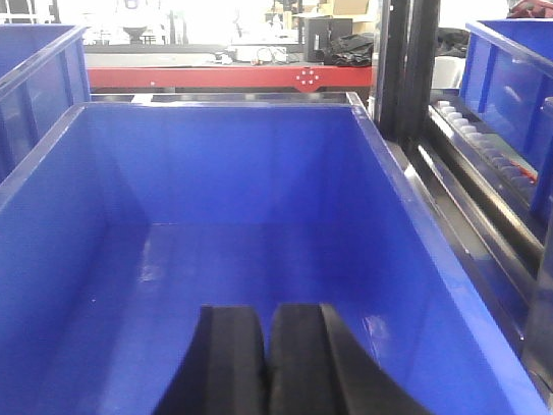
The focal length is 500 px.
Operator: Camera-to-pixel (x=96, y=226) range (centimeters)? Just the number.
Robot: 62.1
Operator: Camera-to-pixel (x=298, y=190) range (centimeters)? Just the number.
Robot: 67.3
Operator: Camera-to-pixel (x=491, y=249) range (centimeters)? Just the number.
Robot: 67.7
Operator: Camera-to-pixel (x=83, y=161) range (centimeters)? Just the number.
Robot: 58.0
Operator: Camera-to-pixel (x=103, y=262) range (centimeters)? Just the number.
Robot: 60.8
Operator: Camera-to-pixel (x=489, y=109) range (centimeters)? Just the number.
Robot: 100.3
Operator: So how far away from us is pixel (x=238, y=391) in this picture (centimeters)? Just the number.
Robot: 8.2
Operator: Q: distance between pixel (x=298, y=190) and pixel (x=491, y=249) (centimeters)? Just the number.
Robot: 26.5
